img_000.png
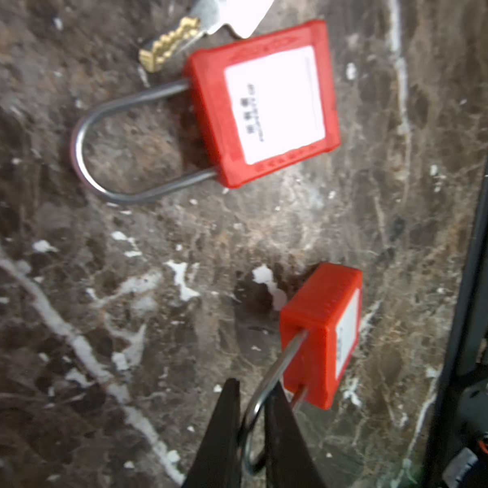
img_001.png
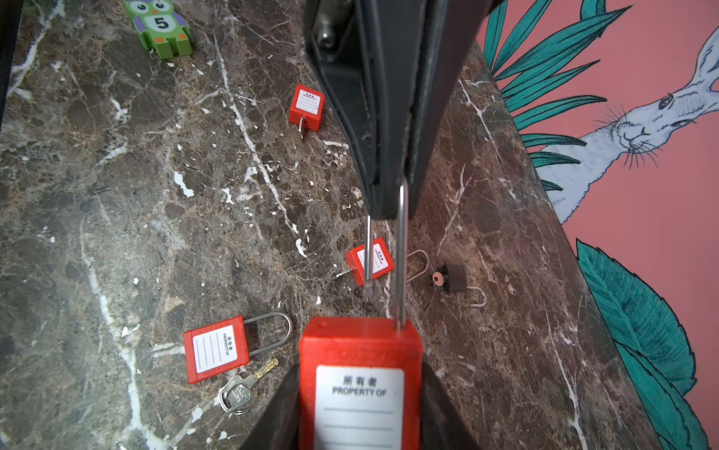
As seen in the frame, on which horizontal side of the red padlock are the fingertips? Right
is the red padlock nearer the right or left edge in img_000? Right
